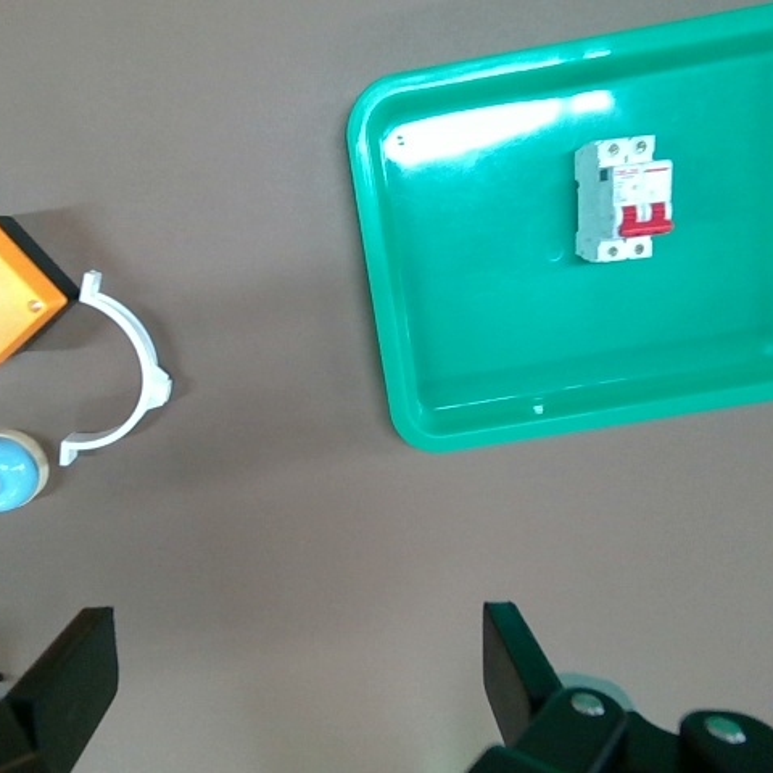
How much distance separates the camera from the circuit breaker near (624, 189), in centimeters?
About 38.0 cm from the camera.
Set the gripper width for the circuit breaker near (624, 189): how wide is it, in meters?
roughly 0.060 m
